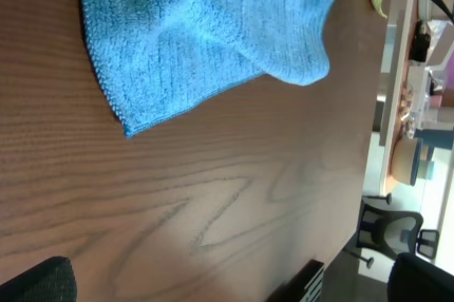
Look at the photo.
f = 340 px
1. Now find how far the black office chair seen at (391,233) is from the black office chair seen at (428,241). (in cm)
Roughly 39.9 centimetres.
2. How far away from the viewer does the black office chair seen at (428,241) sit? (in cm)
Roughly 340.1 centimetres.
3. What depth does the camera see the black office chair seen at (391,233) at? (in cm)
Roughly 337.1 centimetres.
